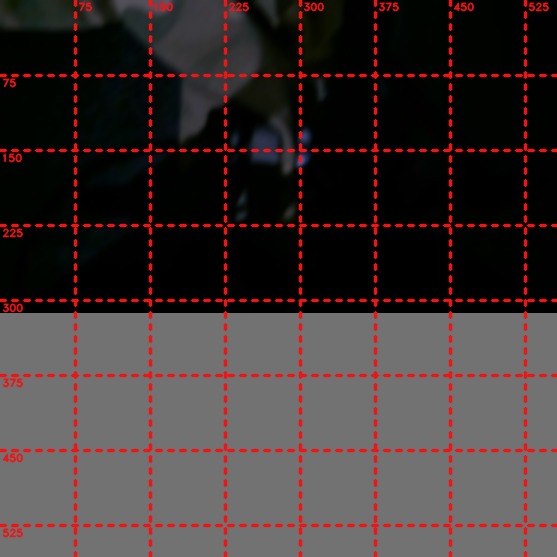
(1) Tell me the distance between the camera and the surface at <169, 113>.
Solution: about 4.7 inches
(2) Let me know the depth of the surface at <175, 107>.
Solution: about 4.6 inches
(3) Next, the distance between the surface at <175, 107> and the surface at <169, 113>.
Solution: about 0.1 inches
